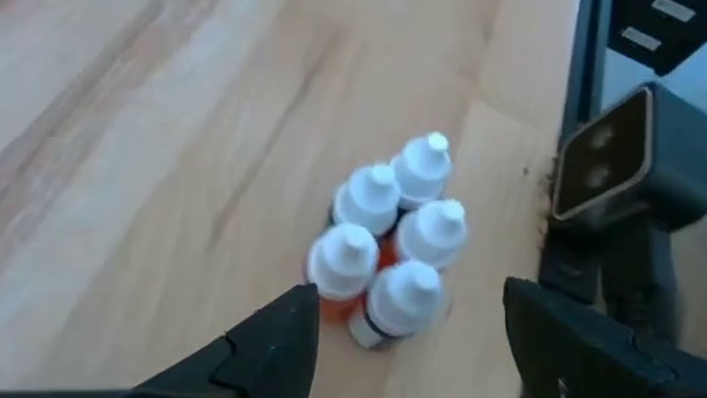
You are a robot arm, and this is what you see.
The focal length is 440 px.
Q: What's the distance from my viewpoint to point <272, 338>? Roughly is fine.
A: It's roughly 7 cm from the lens.
Q: What's the distance from my viewpoint to point <695, 374>? Roughly is fine.
A: It's roughly 6 cm from the lens.
Q: What's the distance from my viewpoint to point <241, 18>? Roughly is fine.
A: It's roughly 19 cm from the lens.
Q: What's the distance from my viewpoint to point <69, 245>? Roughly is fine.
A: It's roughly 13 cm from the lens.
Q: What's the distance from my viewpoint to point <522, 249>? Roughly is fine.
A: It's roughly 17 cm from the lens.
Q: What's the distance from my viewpoint to point <102, 163>? Roughly is fine.
A: It's roughly 15 cm from the lens.
Q: I need the actual distance from point <700, 256> to point <69, 245>, not the on-screen one. Roughly is fine.
A: Roughly 57 cm in a straight line.
Q: From where this photo was taken, how far away is point <700, 256>? Roughly is fine.
A: About 46 cm from the camera.
